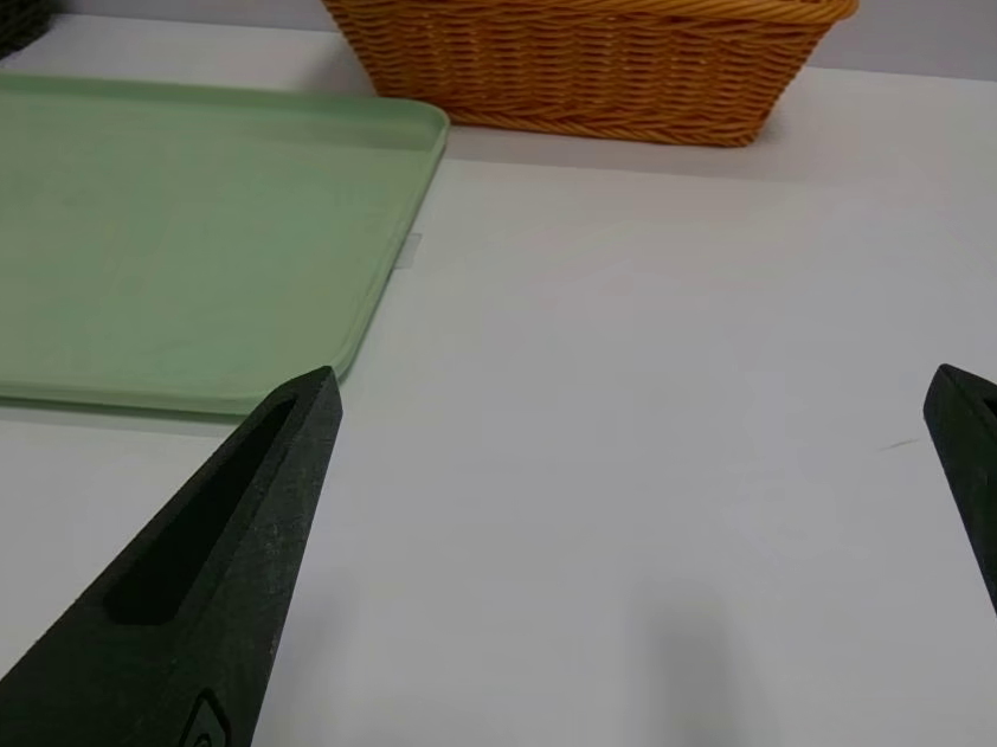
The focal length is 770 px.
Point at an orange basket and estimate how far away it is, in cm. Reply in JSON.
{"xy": [666, 68], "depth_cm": 40.7}
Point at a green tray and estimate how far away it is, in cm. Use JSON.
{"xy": [91, 243], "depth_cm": 33.9}
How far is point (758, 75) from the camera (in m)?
0.408
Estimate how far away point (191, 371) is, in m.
0.280
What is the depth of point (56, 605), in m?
0.209
